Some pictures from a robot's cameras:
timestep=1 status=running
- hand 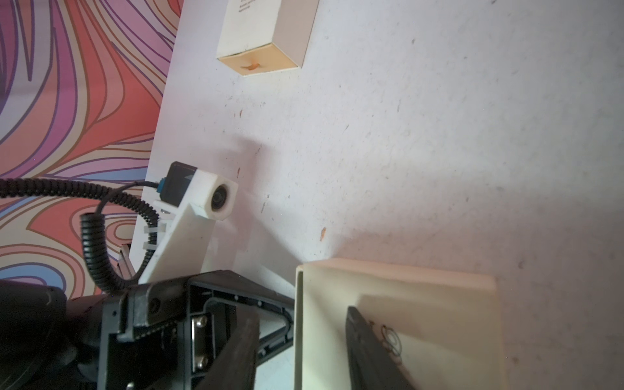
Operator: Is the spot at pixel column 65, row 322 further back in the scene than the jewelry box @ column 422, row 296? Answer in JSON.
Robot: {"estimate": true}
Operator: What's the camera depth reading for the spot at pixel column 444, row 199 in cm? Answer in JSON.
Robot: {"estimate_cm": 11.0}
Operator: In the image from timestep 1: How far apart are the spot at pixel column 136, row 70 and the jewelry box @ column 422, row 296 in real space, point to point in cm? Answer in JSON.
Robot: {"estimate_cm": 60.5}
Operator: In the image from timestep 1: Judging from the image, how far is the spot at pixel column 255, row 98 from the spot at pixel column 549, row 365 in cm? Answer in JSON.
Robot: {"estimate_cm": 25.5}
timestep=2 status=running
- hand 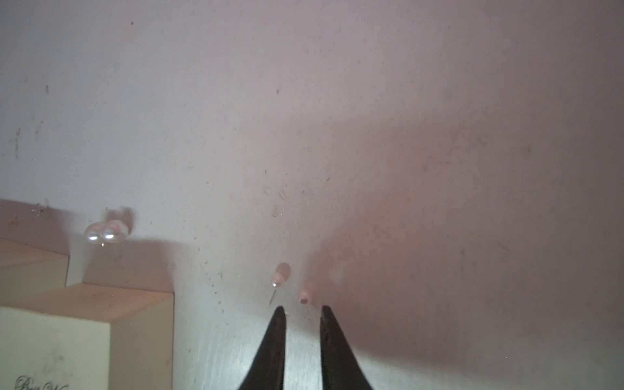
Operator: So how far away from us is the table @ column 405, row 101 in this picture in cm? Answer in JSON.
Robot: {"estimate_cm": 10.6}
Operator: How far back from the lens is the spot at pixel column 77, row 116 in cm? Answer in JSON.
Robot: {"estimate_cm": 15.7}
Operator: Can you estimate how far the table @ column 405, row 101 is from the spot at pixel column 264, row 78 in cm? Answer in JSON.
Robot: {"estimate_cm": 7.6}
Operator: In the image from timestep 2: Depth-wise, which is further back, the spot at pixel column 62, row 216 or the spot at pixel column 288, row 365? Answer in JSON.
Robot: {"estimate": "spot at pixel column 62, row 216"}
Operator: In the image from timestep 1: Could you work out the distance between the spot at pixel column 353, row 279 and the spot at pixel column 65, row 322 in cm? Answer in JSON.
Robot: {"estimate_cm": 19.5}
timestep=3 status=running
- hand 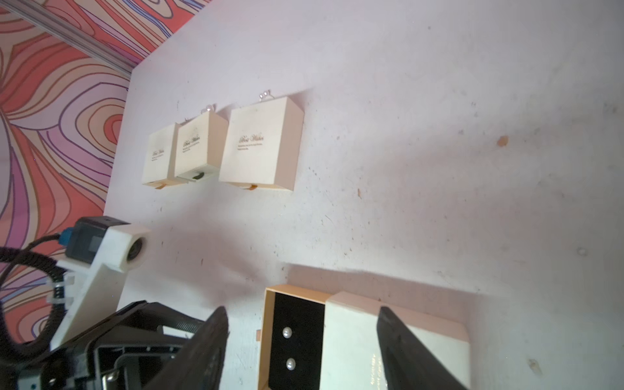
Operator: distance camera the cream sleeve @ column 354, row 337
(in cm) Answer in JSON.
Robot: {"estimate_cm": 15.9}
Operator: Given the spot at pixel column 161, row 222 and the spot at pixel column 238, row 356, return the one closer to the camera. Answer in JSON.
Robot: {"estimate": "spot at pixel column 238, row 356"}
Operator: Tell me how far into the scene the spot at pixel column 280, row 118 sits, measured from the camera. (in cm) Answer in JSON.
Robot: {"estimate_cm": 23.9}
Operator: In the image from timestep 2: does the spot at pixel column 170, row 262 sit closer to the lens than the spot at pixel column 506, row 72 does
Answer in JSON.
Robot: {"estimate": false}
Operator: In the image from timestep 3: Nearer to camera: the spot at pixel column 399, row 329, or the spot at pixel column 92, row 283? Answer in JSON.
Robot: {"estimate": "spot at pixel column 399, row 329"}
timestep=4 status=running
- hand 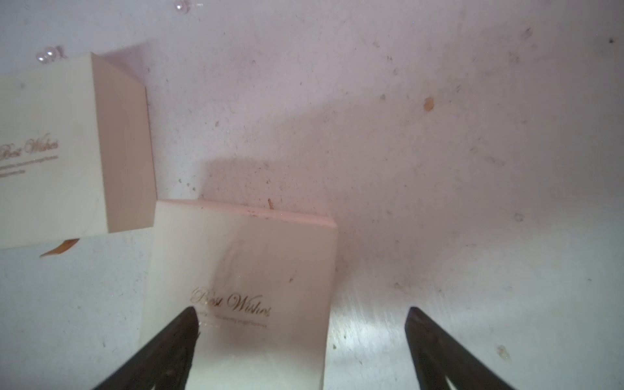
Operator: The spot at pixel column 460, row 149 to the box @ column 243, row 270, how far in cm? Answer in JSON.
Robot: {"estimate_cm": 13.5}
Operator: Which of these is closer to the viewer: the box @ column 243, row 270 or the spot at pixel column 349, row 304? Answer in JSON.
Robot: {"estimate": "box @ column 243, row 270"}
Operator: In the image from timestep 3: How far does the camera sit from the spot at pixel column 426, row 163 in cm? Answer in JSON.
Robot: {"estimate_cm": 18.7}
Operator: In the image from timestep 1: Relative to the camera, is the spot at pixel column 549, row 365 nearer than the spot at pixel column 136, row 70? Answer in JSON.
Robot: {"estimate": true}
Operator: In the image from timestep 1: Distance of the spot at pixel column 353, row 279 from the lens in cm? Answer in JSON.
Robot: {"estimate_cm": 10.1}
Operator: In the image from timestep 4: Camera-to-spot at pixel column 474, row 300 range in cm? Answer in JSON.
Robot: {"estimate_cm": 12.4}
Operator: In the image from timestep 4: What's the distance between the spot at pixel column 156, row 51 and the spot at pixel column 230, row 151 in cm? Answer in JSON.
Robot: {"estimate_cm": 8.3}
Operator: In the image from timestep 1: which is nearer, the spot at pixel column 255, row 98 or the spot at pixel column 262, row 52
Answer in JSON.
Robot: {"estimate": "spot at pixel column 262, row 52"}
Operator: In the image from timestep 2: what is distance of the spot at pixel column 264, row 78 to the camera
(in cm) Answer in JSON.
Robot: {"estimate_cm": 12.4}
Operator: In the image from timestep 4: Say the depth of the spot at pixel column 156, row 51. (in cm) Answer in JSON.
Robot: {"estimate_cm": 14.8}
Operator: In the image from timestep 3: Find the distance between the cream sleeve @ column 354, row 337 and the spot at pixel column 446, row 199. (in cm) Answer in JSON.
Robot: {"estimate_cm": 12.3}
